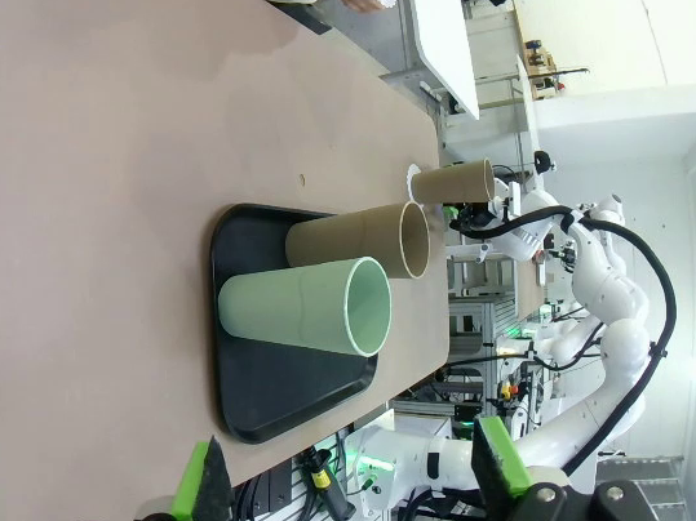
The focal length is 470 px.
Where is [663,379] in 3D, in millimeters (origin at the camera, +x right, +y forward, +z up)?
(3548, 4299, -1335)

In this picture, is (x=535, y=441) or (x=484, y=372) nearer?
(x=535, y=441)

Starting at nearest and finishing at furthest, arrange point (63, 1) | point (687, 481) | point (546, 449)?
1. point (63, 1)
2. point (546, 449)
3. point (687, 481)

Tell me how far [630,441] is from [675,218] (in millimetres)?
2617

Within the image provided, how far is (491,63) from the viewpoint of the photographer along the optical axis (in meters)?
4.131

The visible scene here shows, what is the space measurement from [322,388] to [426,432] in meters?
1.806

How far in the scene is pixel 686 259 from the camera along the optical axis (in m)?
4.121

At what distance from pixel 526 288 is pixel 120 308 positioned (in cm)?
239.6

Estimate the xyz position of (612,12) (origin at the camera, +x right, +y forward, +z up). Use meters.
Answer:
(2.680, 3.701, 2.495)

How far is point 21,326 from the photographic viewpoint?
0.282m

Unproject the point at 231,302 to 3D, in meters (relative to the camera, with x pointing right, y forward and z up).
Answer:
(-0.114, 0.450, -0.041)

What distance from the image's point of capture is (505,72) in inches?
151.71

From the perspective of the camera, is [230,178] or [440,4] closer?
[230,178]

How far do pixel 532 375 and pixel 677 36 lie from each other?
3.620m

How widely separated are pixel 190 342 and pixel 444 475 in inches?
26.84

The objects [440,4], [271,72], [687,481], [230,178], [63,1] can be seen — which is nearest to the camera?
[63,1]

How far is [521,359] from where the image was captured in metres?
2.487

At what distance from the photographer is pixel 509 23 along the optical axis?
4.041m

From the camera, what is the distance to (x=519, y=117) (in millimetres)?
3799

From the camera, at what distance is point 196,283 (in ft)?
1.452

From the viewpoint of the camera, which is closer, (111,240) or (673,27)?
(111,240)

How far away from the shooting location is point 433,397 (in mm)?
2760

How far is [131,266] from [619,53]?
15.901 ft
